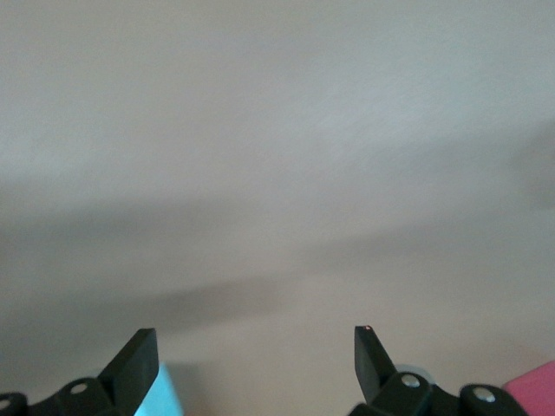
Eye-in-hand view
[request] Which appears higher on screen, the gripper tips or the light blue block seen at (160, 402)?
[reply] the gripper tips
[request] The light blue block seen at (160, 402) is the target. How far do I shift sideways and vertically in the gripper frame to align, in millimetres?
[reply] left: 90 millimetres, down: 120 millimetres
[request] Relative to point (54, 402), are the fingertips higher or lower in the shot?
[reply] higher
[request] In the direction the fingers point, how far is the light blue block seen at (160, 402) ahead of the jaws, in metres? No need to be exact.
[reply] approx. 0.11 metres
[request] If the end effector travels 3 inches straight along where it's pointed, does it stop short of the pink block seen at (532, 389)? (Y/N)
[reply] Y
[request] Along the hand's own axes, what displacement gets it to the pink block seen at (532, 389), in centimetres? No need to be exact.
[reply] right: 26 centimetres, down: 14 centimetres, forward: 15 centimetres
